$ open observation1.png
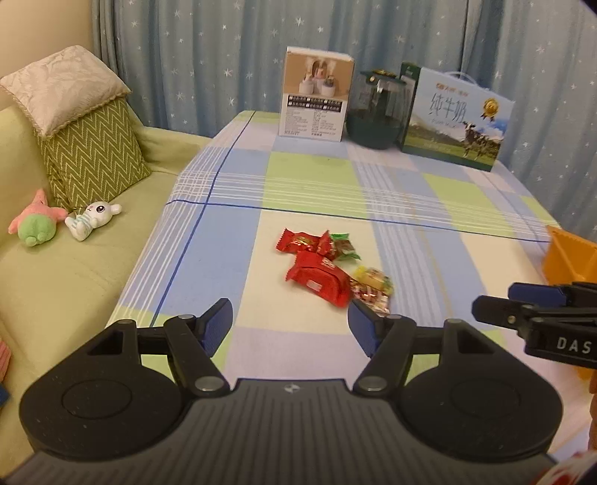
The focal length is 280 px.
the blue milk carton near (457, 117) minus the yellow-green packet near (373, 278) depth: 236 millimeters
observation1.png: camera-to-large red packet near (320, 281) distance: 267 millimeters
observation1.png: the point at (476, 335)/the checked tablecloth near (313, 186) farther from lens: the checked tablecloth near (313, 186)
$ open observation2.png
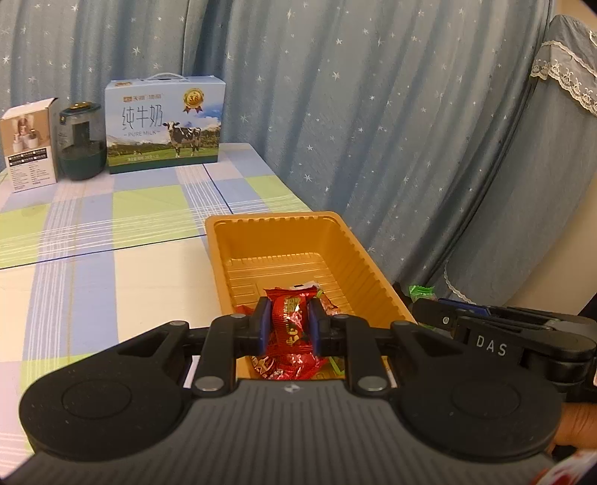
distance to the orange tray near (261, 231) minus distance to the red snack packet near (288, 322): 287 millimeters
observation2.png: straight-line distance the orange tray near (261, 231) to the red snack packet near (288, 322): 294 millimeters
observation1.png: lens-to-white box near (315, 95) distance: 511 millimeters
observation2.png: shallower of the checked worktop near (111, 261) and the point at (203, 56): the checked worktop near (111, 261)
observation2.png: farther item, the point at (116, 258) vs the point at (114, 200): the point at (114, 200)
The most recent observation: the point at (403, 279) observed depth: 1512 millimeters
